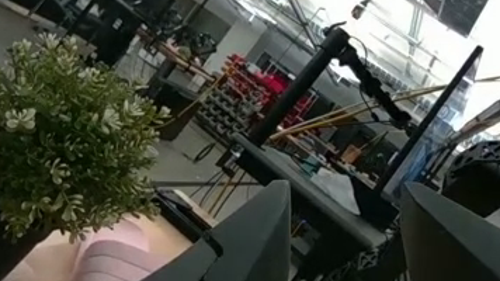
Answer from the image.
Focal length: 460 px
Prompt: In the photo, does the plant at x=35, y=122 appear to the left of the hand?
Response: Yes

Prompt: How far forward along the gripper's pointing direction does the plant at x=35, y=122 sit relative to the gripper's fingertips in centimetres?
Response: Approximately 21.8 cm

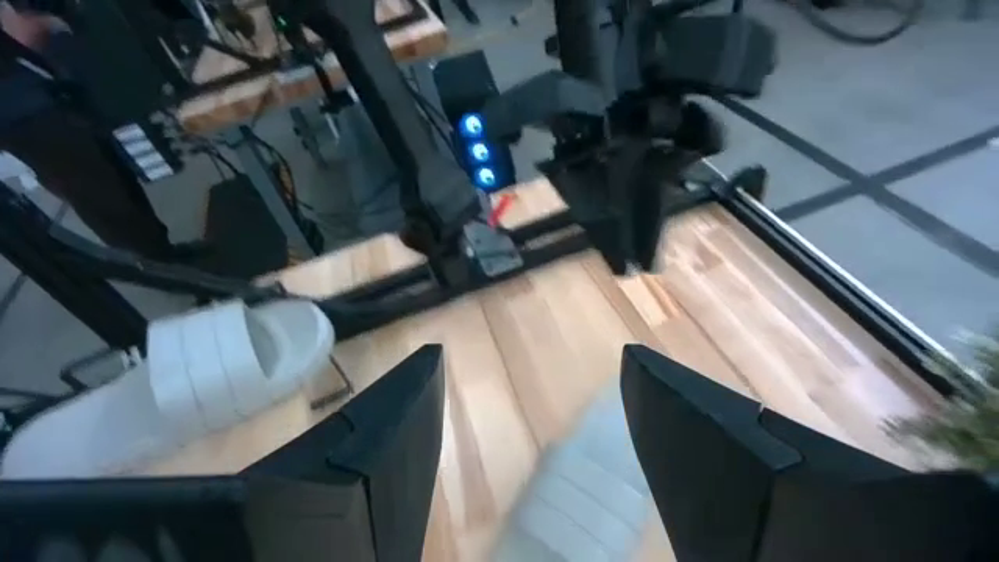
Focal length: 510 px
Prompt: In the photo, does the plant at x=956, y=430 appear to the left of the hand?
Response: No

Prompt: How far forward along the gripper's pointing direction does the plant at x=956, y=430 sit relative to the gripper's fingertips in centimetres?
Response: Approximately 16.1 cm

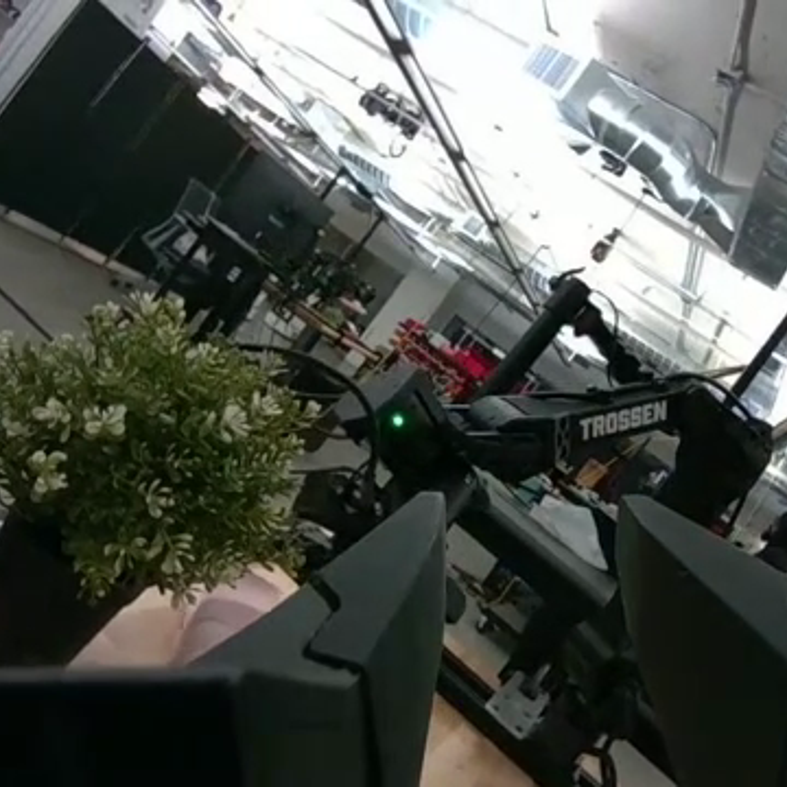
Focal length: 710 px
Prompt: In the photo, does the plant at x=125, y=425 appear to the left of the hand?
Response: Yes

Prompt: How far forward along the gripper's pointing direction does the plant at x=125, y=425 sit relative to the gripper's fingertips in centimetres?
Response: Approximately 23.1 cm

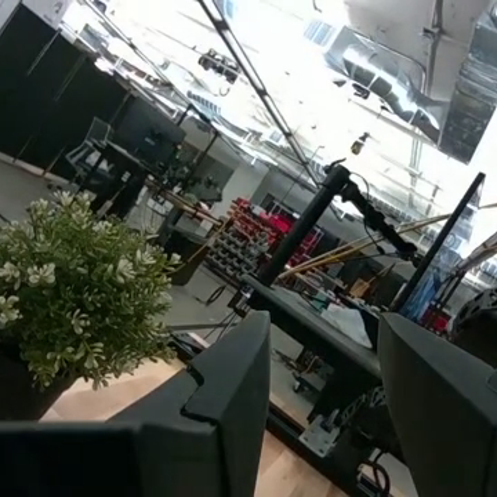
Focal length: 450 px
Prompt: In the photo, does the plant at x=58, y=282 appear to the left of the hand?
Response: Yes

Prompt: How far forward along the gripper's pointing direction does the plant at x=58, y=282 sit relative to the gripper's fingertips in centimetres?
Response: Approximately 22.3 cm

